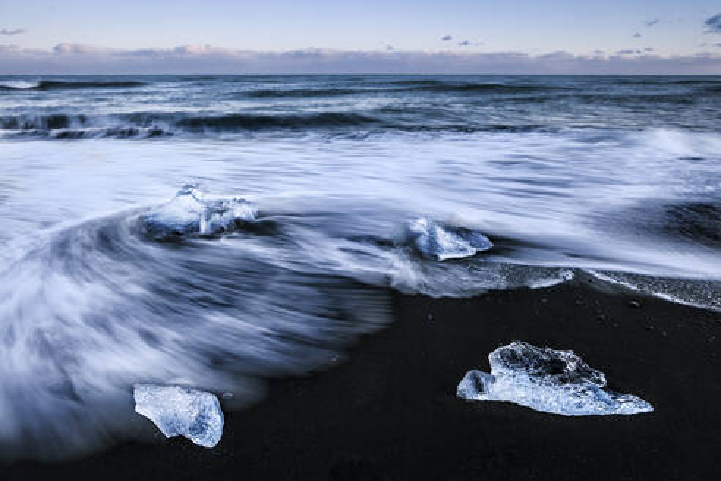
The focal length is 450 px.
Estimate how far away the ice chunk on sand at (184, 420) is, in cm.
154.7
